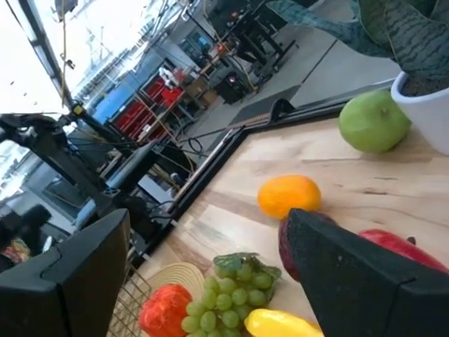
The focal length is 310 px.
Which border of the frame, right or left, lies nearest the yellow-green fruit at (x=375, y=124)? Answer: right
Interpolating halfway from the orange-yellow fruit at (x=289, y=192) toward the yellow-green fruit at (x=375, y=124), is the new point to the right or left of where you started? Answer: right
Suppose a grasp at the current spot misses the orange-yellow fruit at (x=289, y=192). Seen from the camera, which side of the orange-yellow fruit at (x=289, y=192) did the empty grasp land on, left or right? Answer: left
